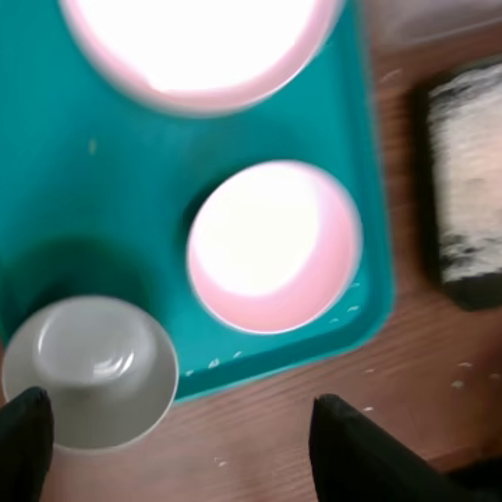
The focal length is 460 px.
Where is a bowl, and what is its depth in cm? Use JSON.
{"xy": [274, 250], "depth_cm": 34.5}
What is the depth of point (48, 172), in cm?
31.8
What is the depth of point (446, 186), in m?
0.358
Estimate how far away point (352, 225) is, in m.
0.312
